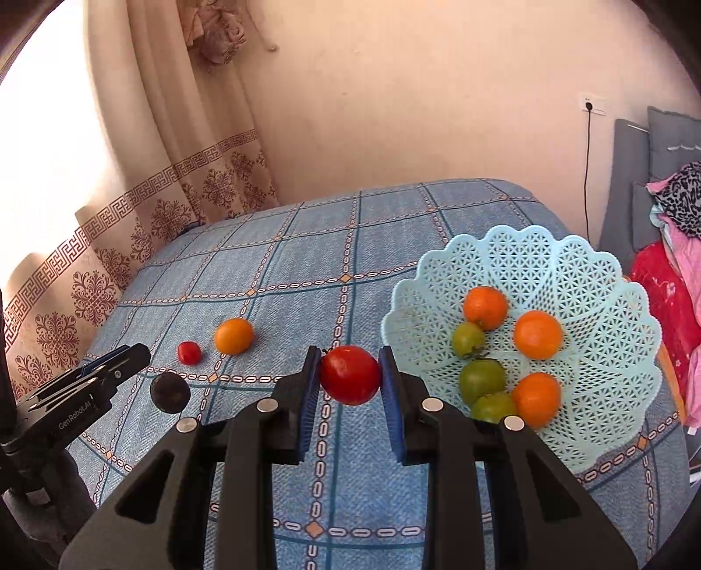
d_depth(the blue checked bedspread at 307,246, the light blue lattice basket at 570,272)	203 mm
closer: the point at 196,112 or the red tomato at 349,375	the red tomato at 349,375
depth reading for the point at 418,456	64 mm
